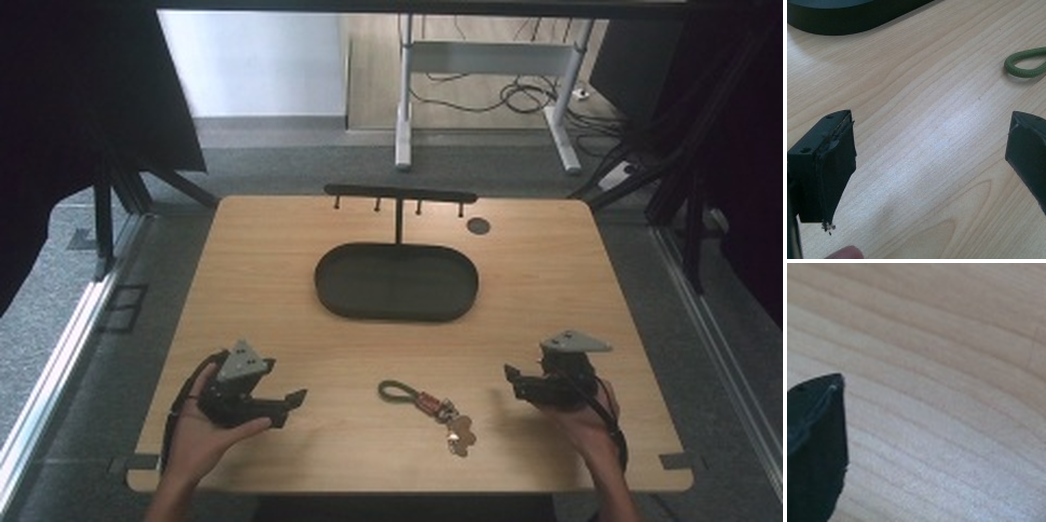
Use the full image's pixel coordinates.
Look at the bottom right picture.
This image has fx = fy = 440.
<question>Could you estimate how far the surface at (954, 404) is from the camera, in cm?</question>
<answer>Looks like 15.1 cm.</answer>
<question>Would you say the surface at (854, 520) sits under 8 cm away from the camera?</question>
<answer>No.</answer>
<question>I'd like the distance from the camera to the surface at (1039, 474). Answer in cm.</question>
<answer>13.7 cm or so.</answer>
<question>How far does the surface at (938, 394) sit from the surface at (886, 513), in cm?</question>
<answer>~4.4 cm</answer>
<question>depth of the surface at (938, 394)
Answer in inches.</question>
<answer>6.0 in.</answer>
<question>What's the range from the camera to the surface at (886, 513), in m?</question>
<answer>The camera is 0.135 m from the surface at (886, 513).</answer>
